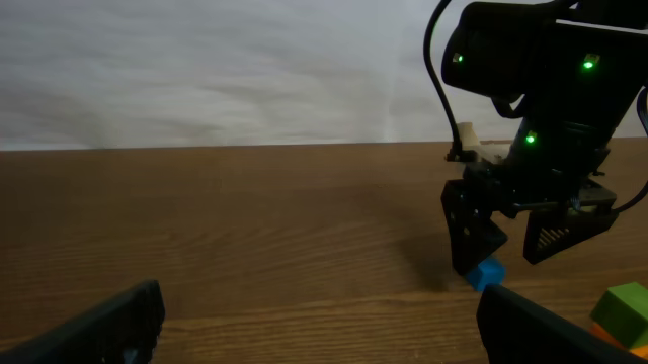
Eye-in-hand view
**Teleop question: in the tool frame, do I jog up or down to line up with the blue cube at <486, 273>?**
Move the gripper down.

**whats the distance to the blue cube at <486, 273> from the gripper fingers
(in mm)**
Around 296mm, I'd say.

